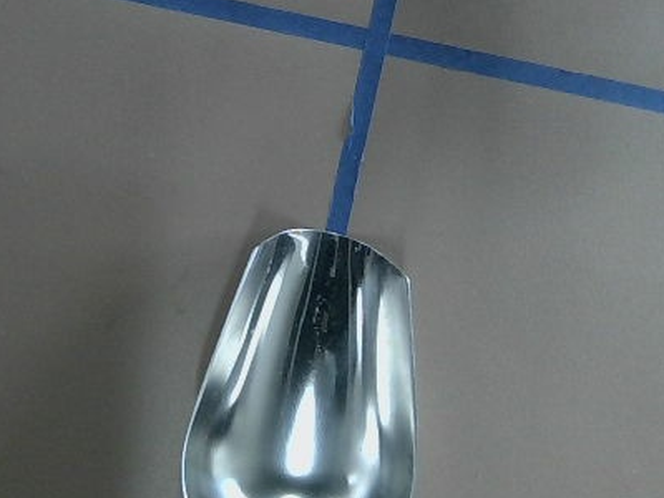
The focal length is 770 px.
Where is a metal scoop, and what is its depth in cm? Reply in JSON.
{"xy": [302, 424], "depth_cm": 33.0}
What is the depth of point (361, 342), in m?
0.34
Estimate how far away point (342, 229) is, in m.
0.35
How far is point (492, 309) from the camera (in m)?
0.36
